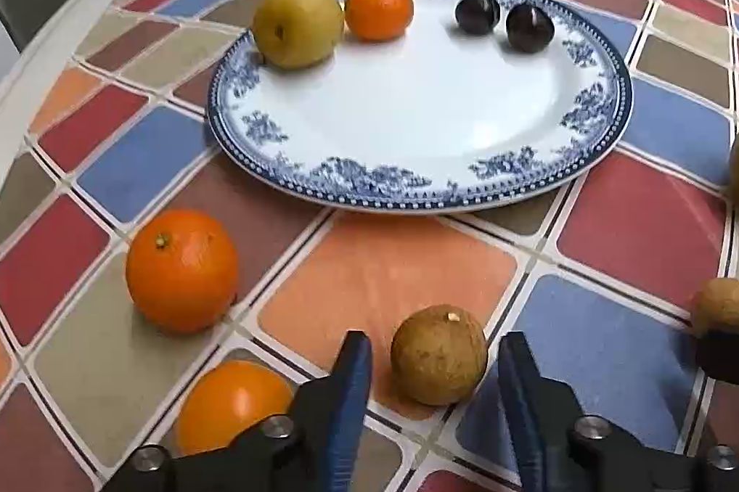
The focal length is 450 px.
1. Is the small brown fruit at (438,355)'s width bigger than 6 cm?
No
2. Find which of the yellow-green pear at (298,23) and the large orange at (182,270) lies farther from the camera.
The yellow-green pear
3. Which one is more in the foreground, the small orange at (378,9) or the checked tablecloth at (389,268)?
The checked tablecloth
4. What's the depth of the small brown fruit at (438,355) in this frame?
~11.1 cm
